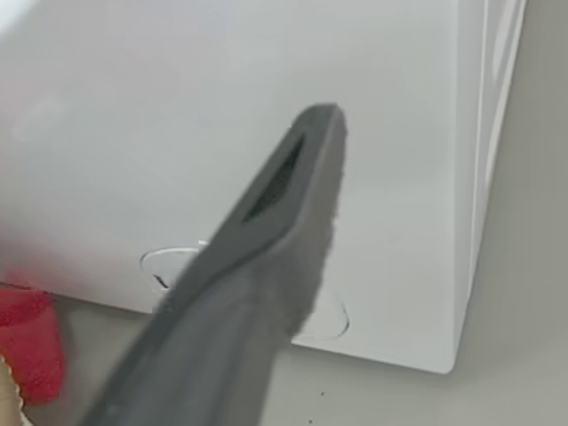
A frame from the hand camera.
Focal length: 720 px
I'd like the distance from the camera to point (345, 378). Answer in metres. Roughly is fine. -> about 0.48 metres
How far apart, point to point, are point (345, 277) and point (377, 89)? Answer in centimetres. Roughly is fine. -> about 15 centimetres
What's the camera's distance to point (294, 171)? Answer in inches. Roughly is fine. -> about 4 inches
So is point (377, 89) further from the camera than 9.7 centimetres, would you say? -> yes
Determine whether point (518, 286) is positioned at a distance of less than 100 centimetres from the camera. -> yes
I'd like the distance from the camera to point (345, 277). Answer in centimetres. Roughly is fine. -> about 36 centimetres
